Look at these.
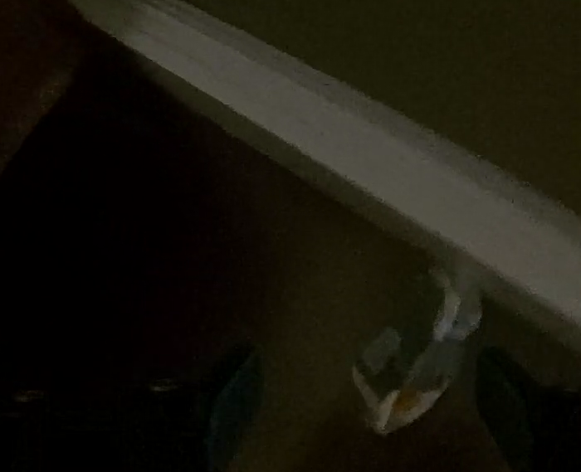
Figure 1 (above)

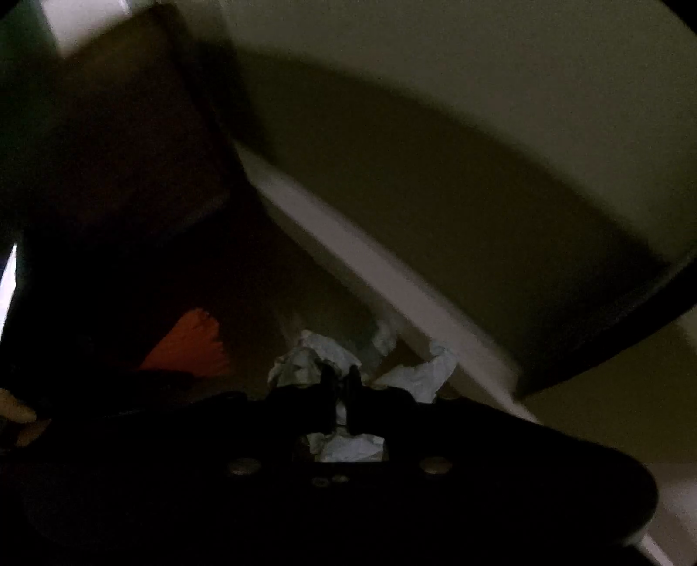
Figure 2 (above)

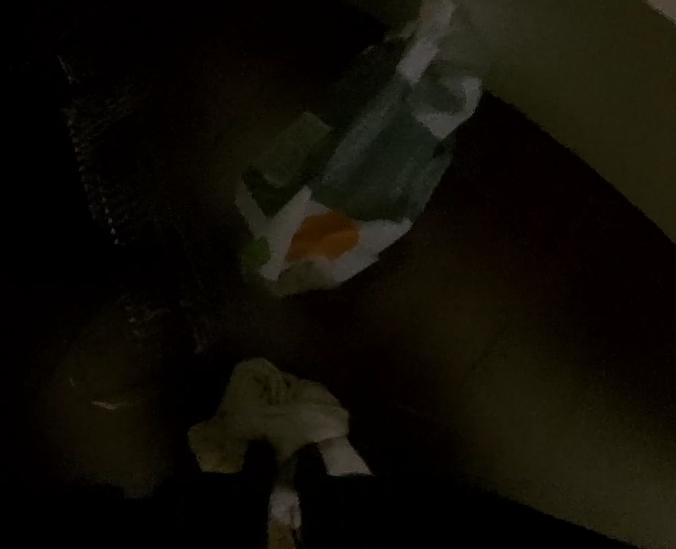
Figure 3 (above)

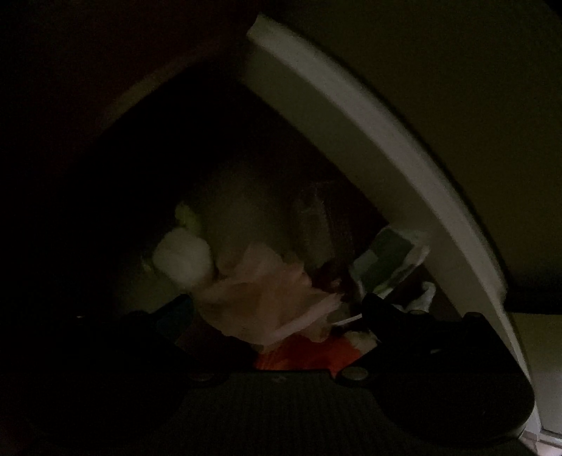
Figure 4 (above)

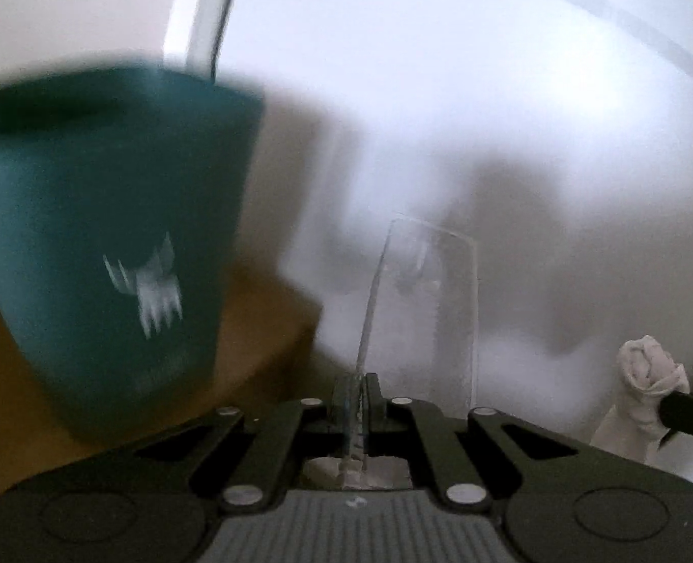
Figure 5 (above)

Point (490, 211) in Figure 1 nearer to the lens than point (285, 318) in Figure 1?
yes
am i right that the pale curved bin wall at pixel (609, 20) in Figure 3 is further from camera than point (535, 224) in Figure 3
no
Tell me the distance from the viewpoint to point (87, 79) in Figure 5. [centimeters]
The depth is 22.2cm.
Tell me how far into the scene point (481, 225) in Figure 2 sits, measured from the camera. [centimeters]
Somewhere near 25.8cm.
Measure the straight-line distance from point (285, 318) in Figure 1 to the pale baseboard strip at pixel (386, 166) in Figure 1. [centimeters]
Approximately 17.6cm.
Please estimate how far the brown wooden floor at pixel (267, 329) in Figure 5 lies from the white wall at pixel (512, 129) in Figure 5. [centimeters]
The distance is about 37.3cm.
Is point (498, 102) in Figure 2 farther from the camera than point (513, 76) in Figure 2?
yes
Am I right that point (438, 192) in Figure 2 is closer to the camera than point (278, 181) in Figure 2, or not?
yes
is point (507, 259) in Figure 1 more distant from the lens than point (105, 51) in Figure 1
no
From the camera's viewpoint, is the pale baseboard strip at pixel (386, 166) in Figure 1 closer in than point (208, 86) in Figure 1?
yes
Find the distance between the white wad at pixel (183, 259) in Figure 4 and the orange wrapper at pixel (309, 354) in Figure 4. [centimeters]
Best guess: 17.8cm.
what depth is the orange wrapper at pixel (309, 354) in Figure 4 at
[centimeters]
About 27.2cm from the camera.
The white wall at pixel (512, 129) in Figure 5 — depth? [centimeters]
It's about 31.6cm away.
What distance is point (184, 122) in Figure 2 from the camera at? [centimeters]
About 36.7cm.
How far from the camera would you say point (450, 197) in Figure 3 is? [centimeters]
Its depth is about 21.9cm.
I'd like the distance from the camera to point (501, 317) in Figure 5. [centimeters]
That's 40.2cm.
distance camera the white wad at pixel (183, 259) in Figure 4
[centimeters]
I'd say 27.8cm.
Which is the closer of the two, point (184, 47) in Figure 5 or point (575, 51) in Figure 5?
Point (575, 51) in Figure 5 is nearer.
